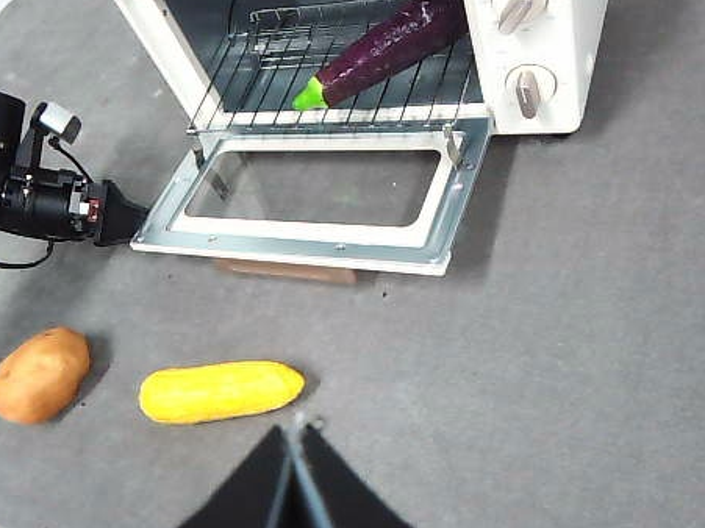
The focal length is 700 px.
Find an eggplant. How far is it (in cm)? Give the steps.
Pixel: (430, 22)
Edges: (369, 32), (392, 74)
Size in the image = sqrt((392 - 369)^2 + (74 - 32)^2) = 48 px
Physical size ≈ 3.7 cm
Distance from the camera = focal length * physical size / size in the image = 700 * 3.7 / 48 = 54.0 cm
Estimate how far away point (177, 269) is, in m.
0.667
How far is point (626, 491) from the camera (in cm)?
42.7
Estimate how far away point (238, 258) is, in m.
0.585
